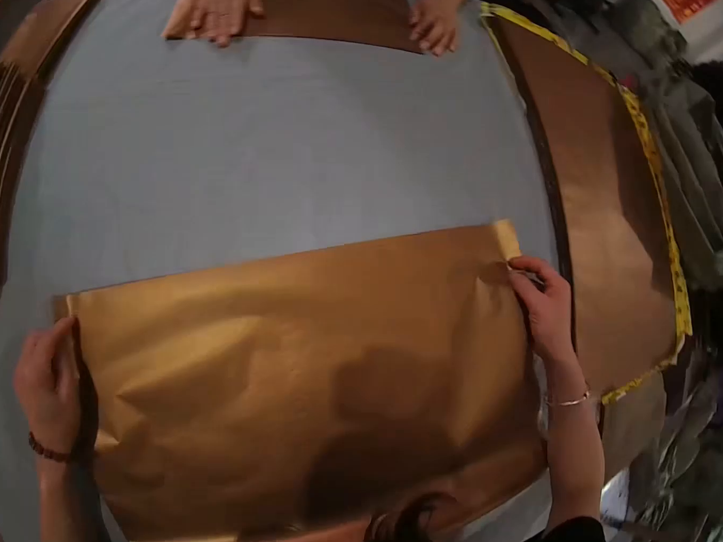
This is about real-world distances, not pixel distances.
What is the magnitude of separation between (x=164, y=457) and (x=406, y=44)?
0.578m

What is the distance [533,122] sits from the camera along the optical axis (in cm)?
41.6

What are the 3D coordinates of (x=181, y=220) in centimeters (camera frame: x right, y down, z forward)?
(-17.1, -4.8, 27.7)

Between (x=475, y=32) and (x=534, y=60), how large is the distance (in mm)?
140

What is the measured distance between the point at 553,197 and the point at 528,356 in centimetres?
22.4

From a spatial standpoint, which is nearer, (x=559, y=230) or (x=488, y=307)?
(x=488, y=307)

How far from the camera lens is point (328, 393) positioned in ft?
0.916

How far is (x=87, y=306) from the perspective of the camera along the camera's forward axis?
0.219 m

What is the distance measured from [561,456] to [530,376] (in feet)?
0.356

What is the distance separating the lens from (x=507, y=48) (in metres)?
0.446

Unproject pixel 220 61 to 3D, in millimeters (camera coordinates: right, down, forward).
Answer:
(-160, -242, 296)

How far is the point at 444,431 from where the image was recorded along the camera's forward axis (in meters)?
0.302

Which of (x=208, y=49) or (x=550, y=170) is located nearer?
(x=208, y=49)

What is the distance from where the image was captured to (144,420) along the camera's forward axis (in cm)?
22.4

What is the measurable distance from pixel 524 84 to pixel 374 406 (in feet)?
1.725

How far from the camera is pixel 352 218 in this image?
317 millimetres

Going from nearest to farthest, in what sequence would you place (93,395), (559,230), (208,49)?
(93,395), (208,49), (559,230)

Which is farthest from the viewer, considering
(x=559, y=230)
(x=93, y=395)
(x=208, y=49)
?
(x=559, y=230)

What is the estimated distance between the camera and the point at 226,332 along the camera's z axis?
260 millimetres

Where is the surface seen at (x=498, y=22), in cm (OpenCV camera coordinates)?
(27.0, -46.8, 44.8)

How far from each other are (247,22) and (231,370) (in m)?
0.410

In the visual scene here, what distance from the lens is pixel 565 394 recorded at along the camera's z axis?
0.973ft

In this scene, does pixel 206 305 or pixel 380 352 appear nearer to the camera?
pixel 206 305
